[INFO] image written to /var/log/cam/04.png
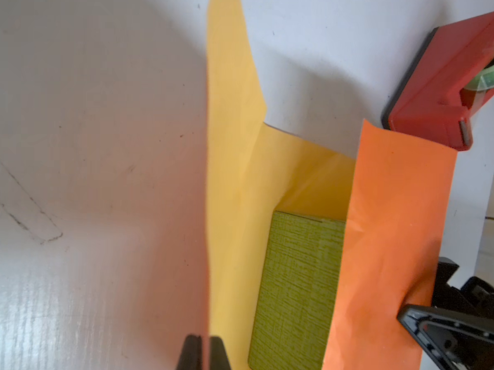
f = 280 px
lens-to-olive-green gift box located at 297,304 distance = 8in
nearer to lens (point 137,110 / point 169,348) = point 137,110
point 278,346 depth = 8in
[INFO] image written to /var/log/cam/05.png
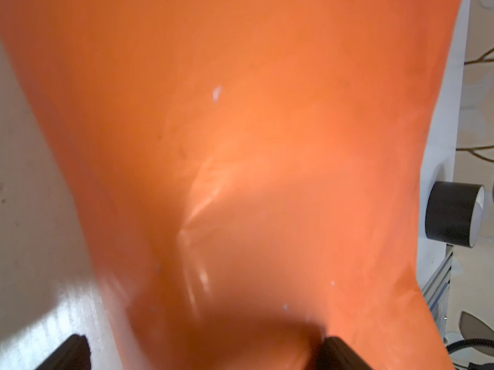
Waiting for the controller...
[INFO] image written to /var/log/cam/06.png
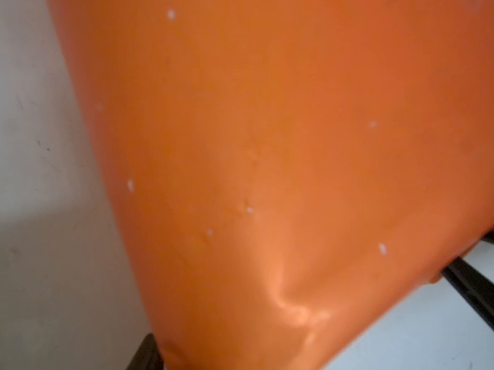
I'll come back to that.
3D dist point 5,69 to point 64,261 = 3in
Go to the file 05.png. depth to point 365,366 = 3in
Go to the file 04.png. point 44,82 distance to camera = 5in
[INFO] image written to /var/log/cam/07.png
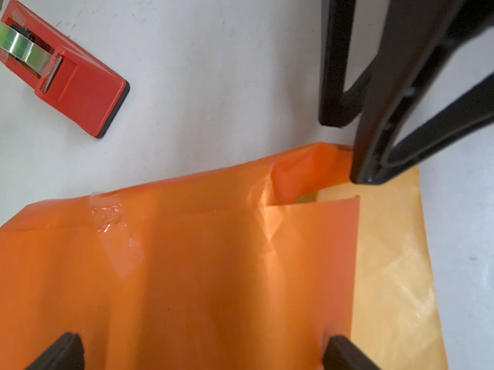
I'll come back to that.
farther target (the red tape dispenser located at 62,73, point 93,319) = the red tape dispenser located at 62,73
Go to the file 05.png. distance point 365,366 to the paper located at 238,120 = 3in
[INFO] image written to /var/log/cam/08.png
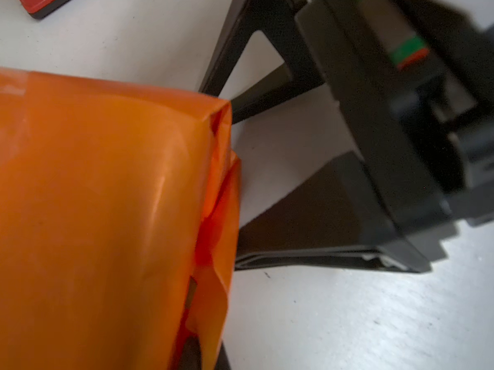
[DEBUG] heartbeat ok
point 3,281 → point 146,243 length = 2in
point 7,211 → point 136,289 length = 2in
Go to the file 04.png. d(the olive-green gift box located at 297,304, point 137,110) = 6in
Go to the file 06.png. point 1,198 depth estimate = 3in
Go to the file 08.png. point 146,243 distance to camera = 3in
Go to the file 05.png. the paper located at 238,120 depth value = 2in
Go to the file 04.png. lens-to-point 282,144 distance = 9in
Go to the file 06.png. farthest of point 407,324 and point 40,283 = point 407,324
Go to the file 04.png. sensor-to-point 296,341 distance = 8in
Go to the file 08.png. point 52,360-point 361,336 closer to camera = point 52,360
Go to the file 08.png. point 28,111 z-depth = 4in
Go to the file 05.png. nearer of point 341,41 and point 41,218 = point 341,41
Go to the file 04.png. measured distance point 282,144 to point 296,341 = 5in
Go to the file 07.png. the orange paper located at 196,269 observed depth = 4in
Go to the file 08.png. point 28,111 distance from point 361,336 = 7in
